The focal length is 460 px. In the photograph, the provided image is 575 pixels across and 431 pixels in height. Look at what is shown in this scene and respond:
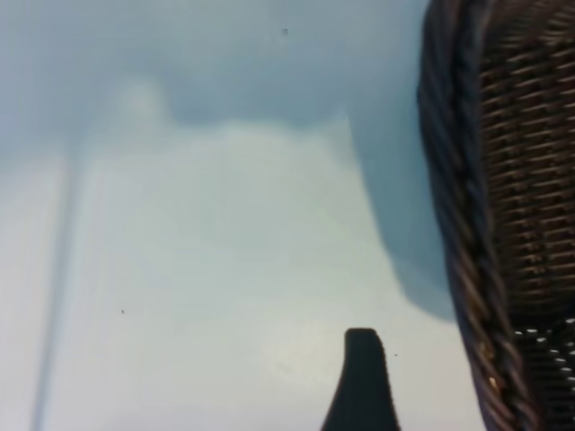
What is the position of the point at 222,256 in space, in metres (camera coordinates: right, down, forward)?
(-0.034, 0.025, 0.222)

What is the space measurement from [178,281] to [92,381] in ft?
0.22

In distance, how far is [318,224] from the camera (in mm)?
220

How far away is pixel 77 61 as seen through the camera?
0.20 metres

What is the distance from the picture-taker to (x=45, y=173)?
8.25 inches

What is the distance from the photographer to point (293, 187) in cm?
21.5

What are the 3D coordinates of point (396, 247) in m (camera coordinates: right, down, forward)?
(0.050, 0.021, 0.226)

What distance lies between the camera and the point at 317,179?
8.44 inches

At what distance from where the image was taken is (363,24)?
0.20 meters

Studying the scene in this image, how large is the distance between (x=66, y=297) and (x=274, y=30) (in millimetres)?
157

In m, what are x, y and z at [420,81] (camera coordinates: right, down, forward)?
(0.058, -0.056, 0.215)

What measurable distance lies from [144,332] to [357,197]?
0.12m

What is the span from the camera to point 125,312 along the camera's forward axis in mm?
226

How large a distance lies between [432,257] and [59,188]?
0.18 metres

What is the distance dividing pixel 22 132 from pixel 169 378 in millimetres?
134

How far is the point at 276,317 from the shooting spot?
9.09 inches

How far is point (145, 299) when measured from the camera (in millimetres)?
226

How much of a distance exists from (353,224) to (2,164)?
0.523 feet
